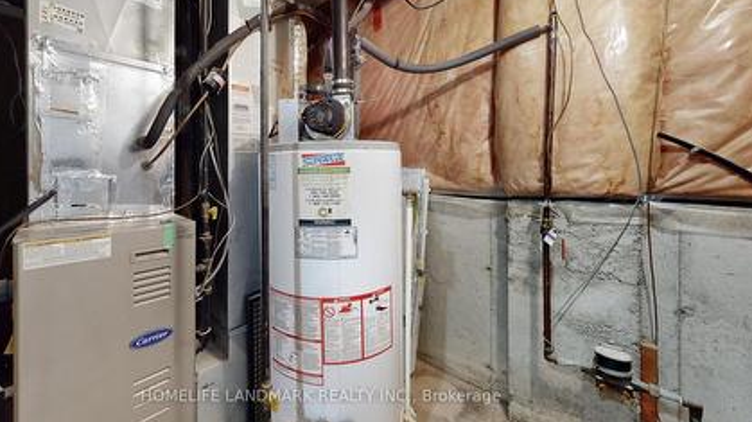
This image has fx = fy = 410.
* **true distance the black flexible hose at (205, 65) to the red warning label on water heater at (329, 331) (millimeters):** 1239
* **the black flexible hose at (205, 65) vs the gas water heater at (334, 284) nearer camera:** gas water heater
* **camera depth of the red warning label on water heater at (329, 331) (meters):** 1.58
